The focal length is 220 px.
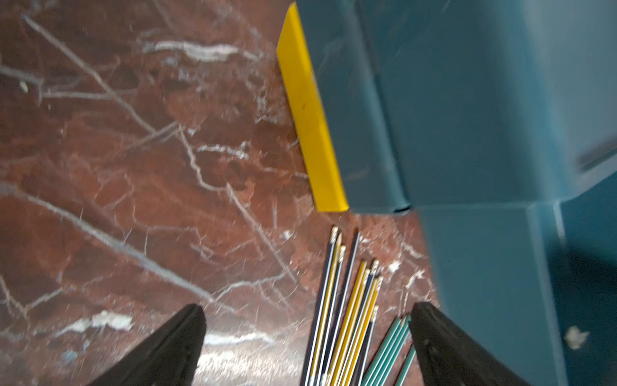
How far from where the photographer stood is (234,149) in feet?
0.842

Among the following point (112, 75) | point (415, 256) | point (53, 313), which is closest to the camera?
point (53, 313)

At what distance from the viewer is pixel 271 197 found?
10.53 inches

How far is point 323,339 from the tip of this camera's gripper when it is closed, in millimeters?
215

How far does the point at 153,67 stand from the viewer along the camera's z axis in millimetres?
234

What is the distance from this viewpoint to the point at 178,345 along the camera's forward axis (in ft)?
0.257

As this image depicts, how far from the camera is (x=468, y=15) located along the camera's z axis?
0.292 feet

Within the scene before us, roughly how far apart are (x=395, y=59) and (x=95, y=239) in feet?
0.941

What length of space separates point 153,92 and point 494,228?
30.9cm

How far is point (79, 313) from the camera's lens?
0.195 m

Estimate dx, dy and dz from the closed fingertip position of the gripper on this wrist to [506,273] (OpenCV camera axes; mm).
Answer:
(96, -14, 9)

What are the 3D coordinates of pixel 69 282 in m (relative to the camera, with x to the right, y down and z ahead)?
(-0.214, 0.076, 0.195)

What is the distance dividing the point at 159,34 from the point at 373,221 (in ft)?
1.122

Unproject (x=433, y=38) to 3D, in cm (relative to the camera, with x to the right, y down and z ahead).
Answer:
(6.0, -6.9, 10.3)

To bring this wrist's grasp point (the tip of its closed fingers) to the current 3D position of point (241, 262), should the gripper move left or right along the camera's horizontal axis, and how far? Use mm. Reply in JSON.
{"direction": "left", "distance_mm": 75}

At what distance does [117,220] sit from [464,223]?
0.941ft

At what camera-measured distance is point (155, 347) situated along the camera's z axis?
68 millimetres

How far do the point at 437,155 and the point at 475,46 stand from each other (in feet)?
0.153

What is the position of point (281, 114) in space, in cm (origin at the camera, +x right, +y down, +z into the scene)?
(-3.4, -9.5, 28.2)

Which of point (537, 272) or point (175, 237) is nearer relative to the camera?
point (537, 272)

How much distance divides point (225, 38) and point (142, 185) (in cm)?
18.8

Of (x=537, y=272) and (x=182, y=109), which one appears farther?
(x=182, y=109)

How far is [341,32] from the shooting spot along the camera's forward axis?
157 mm

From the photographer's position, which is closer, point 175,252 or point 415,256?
point 175,252

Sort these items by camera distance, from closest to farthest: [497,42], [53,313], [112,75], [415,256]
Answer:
[497,42]
[53,313]
[112,75]
[415,256]

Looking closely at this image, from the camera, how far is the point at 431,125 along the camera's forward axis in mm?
115

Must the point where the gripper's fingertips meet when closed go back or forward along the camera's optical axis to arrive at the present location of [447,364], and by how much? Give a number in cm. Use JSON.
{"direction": "back", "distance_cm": 2.2}
